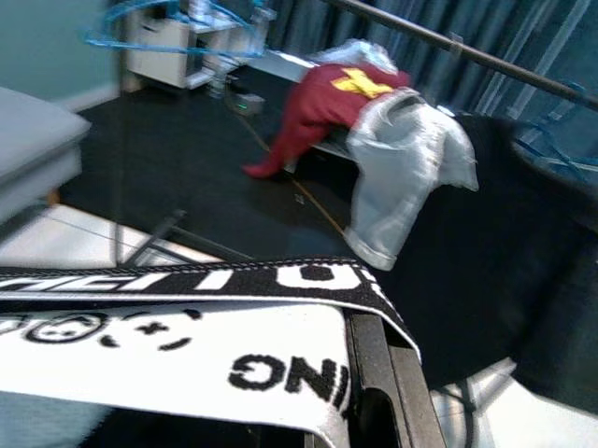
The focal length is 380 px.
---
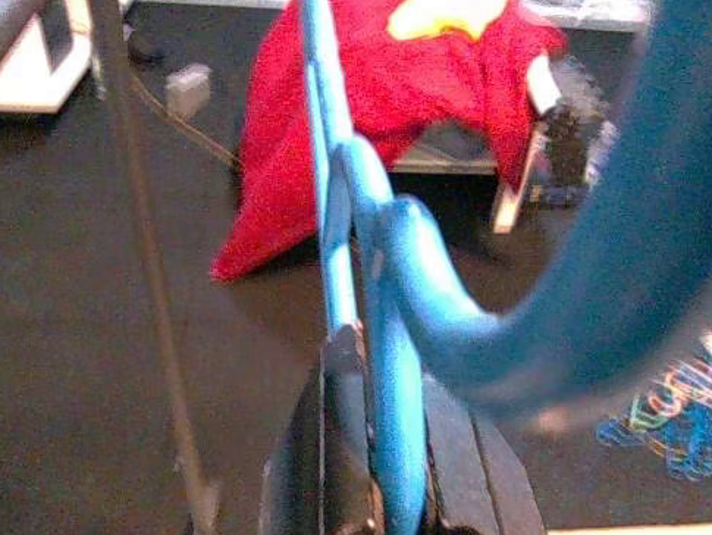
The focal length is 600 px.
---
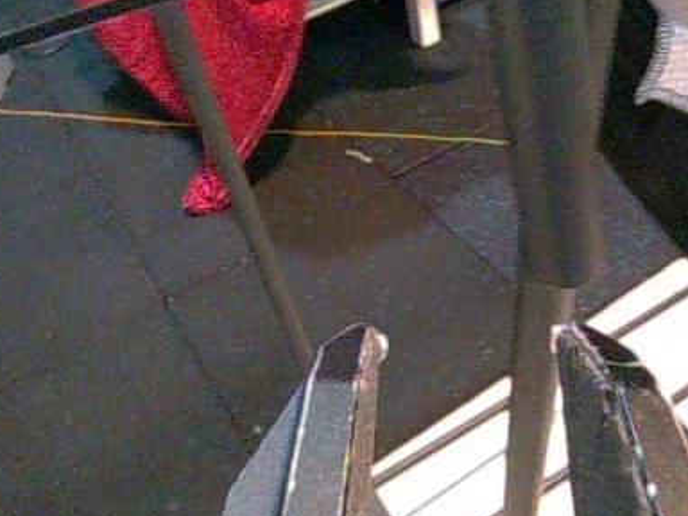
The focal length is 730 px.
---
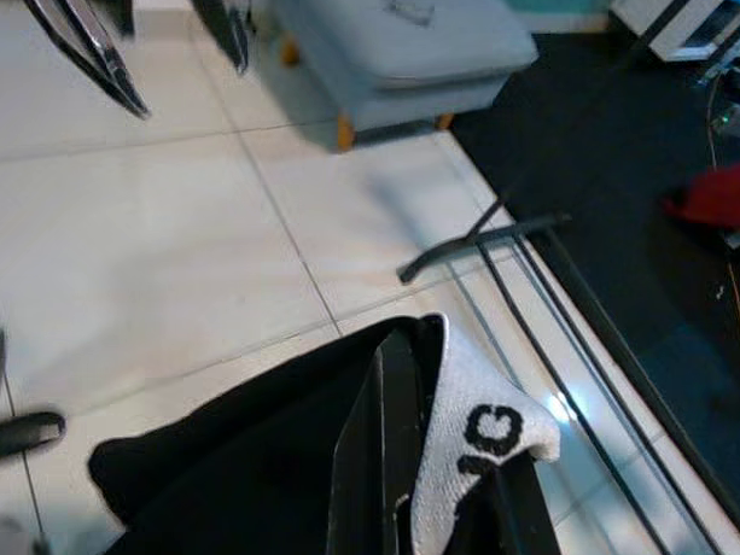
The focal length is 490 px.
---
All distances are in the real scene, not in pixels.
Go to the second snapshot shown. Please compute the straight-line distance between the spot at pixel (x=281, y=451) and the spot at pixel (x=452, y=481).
23 mm
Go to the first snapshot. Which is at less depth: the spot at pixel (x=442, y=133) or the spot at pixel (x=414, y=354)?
the spot at pixel (x=414, y=354)
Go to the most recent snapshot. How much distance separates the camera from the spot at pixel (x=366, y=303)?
1054 mm
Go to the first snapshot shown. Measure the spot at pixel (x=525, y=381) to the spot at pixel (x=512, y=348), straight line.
52 mm
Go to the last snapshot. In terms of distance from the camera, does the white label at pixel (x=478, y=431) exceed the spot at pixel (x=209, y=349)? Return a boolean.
false
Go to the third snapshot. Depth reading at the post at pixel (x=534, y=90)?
152 mm
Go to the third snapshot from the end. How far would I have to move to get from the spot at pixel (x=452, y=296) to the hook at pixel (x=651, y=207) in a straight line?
21 mm
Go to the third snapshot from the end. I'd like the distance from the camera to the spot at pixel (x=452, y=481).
71 mm
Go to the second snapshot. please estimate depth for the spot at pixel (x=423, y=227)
67 mm
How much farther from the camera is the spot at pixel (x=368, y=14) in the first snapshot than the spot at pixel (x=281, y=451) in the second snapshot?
484 mm
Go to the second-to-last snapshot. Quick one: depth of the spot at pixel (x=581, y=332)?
104 mm
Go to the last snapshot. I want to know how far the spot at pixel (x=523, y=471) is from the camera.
70 mm
